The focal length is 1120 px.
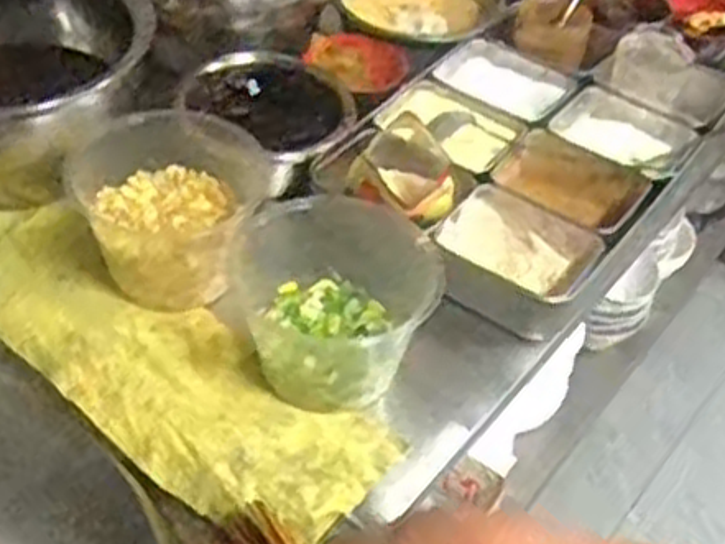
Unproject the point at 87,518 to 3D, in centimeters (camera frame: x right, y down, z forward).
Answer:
(-18.8, 16.9, 76.6)

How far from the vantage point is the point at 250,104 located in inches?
46.57

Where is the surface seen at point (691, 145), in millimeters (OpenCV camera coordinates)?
(336, -129, 1151)

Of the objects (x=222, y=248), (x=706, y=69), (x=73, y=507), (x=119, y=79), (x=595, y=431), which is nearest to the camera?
(x=73, y=507)

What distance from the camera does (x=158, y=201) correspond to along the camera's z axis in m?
1.044

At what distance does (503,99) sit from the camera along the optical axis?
1.247 meters

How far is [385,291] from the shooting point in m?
0.985

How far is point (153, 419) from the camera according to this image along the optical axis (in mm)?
903

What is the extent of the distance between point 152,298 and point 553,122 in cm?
48.4

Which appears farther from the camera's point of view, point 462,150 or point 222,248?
point 462,150

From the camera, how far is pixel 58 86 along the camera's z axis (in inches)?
45.63

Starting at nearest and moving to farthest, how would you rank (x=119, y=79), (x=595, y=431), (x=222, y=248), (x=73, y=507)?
(x=73, y=507), (x=222, y=248), (x=119, y=79), (x=595, y=431)

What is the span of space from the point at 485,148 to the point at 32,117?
0.433m

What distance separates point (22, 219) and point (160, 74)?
190 mm

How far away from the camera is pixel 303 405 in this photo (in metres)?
0.923

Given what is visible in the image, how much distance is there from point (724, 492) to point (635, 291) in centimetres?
42.6

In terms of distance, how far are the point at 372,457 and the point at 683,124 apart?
1.696ft

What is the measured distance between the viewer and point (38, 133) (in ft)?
3.383

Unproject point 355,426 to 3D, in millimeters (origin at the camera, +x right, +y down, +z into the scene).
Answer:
(-5, 126, 914)

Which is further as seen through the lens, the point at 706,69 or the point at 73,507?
the point at 706,69

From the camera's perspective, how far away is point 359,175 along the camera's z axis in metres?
1.006

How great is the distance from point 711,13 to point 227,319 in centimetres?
75.6

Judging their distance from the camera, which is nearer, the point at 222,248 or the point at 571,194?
the point at 222,248
